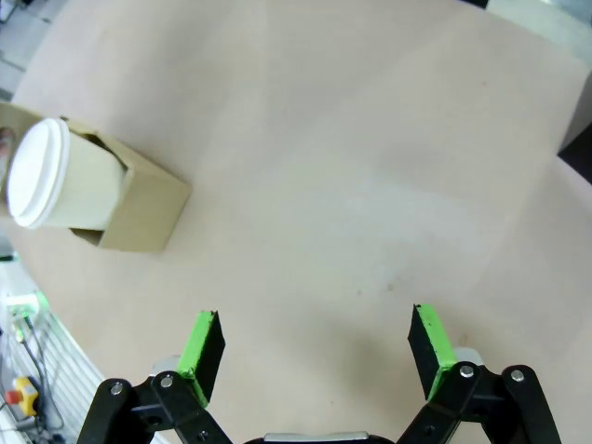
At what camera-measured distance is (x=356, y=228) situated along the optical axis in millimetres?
291

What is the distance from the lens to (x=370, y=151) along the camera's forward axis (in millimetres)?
295

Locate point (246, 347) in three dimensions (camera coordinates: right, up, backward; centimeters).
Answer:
(-4.8, -12.1, -30.9)

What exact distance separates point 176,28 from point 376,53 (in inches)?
11.21

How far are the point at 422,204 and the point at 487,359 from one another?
0.15m

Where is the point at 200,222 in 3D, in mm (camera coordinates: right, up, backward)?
(-99, -1, -342)

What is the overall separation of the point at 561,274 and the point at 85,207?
40.1 cm

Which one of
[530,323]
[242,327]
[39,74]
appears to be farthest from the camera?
[39,74]

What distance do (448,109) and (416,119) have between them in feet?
0.11

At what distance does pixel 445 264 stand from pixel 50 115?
0.66 m

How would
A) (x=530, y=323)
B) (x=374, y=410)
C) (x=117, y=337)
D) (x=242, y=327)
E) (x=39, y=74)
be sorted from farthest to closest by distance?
1. (x=39, y=74)
2. (x=117, y=337)
3. (x=242, y=327)
4. (x=374, y=410)
5. (x=530, y=323)

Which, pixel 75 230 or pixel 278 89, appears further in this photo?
pixel 278 89

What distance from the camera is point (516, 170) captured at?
9.86 inches

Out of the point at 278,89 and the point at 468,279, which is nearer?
the point at 468,279

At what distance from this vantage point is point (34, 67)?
0.56m

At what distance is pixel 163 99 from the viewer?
38.5 centimetres

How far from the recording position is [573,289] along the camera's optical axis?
0.22 m

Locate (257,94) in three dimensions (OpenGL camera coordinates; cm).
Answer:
(-4.1, 13.5, -34.1)

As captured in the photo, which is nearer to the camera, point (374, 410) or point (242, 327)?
point (374, 410)

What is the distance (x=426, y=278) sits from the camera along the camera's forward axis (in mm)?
266

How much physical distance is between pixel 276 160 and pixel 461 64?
0.21m

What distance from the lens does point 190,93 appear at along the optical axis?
1.219ft

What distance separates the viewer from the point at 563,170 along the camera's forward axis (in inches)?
9.23
